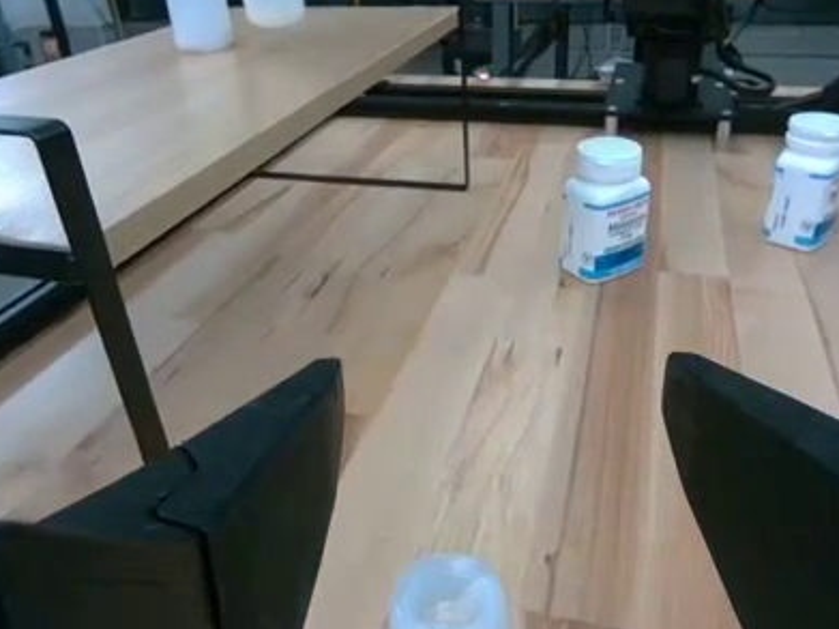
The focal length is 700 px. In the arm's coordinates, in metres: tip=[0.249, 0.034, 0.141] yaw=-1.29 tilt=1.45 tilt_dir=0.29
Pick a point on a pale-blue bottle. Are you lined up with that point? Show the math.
Pale-blue bottle: at (449, 604)
Where the gripper would land, going straight down: below the image
Error right in the image ≈ -0.010 m
Error up in the image ≈ 0.036 m
Image right, in the arm's axes = (cos(yaw), sin(yaw)) = (cos(-1.29), sin(-1.29)) = (0.277, -0.961)
Image up, in the arm's axes = (-sin(yaw), cos(yaw)) = (0.961, 0.277)
Move = error right · image right + error up · image up = -0.010 · (0.277, -0.961) + 0.036 · (0.961, 0.277) = (0.032, 0.020) m
New position = tip + move = (0.249, 0.034) + (0.032, 0.020) = (0.281, 0.054) m
Distance to move = √(0.032² + 0.020²) = 0.038 m
Lined up (within 0.02 m)? 0.038 ≥ 0.02, so no
